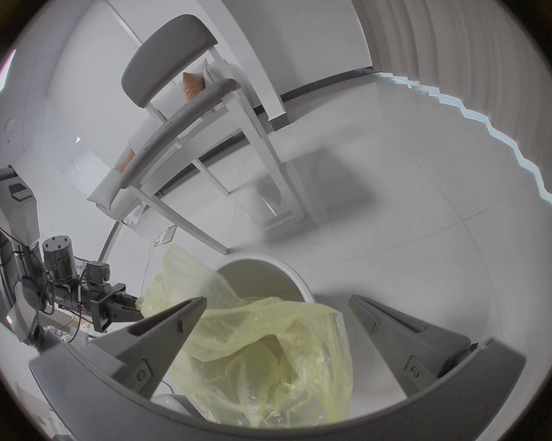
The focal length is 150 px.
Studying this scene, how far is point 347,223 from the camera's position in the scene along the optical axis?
446 millimetres

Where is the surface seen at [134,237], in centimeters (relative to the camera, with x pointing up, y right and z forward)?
(-19.4, -160.5, 136.3)

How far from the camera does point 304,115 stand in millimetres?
1030

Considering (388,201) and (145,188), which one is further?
(388,201)

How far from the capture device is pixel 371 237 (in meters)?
0.388

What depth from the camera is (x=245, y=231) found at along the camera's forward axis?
62.1cm

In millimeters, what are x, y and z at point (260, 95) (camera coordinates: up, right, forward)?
(836, -104, 861)

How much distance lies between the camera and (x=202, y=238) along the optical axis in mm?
507

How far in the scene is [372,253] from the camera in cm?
36.5

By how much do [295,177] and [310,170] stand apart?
7.1 centimetres

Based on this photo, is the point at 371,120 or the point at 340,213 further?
the point at 371,120

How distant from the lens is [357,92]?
0.941 metres

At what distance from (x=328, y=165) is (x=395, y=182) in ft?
0.907

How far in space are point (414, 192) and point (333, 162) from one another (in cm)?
34.1

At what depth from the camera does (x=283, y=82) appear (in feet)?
4.151

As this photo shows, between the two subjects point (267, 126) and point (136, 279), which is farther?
point (267, 126)

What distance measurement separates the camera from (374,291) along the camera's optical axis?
31.4 cm

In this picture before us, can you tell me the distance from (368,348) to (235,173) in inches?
40.68

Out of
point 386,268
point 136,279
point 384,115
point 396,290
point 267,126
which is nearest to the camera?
point 396,290

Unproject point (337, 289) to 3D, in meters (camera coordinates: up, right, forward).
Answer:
(-0.177, 0.158, 0.359)

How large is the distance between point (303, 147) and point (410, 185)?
1.818ft

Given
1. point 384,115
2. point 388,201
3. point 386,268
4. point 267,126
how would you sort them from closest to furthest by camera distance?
point 386,268 → point 388,201 → point 384,115 → point 267,126

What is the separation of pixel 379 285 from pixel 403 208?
243mm
